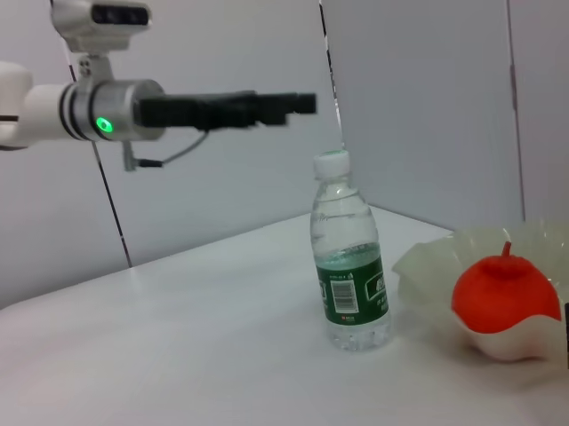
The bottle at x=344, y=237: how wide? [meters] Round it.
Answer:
0.06
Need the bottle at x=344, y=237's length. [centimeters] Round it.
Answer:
18
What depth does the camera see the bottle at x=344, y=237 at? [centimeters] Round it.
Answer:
46
